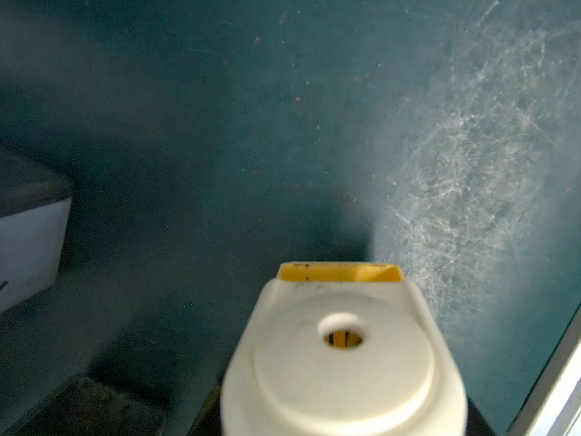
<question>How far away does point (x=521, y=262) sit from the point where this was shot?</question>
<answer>approx. 13.1 centimeters</answer>
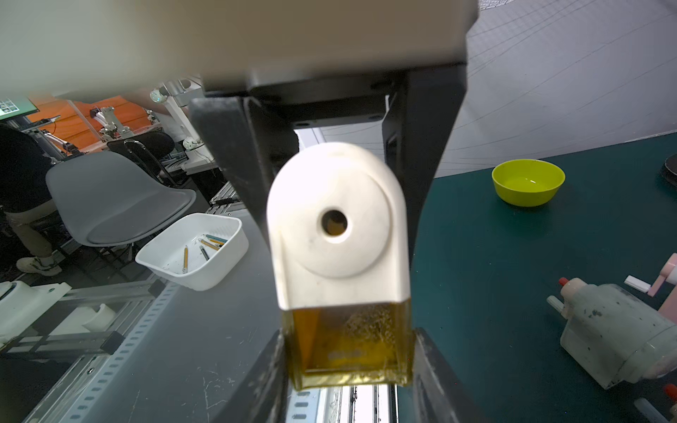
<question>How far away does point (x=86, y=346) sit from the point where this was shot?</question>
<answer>approx. 44.0 centimeters</answer>
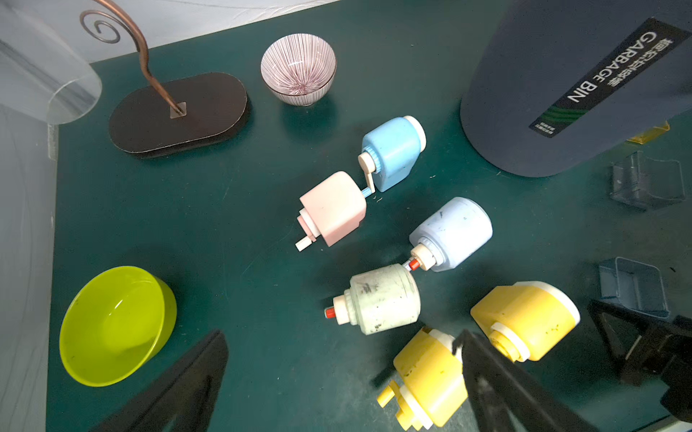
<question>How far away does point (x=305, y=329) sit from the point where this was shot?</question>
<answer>approx. 30.2 centimeters</answer>
